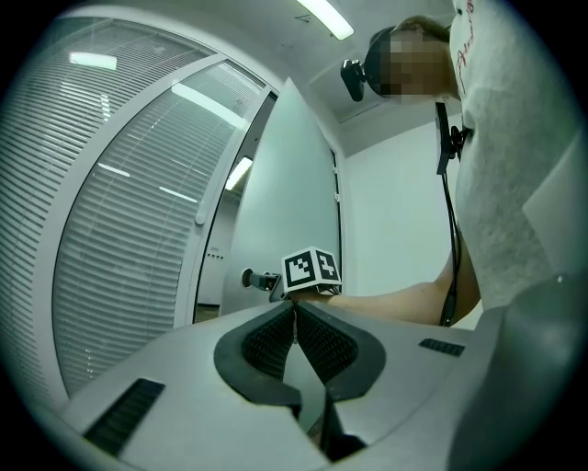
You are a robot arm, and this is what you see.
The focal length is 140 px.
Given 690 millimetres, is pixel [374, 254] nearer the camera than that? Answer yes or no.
No.
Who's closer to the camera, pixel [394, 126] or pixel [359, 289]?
Pixel [359, 289] is closer.
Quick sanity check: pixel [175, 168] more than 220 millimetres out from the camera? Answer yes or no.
Yes.
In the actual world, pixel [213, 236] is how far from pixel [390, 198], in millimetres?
Approximately 3919 millimetres.
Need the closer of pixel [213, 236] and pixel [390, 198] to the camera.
Should be pixel [390, 198].
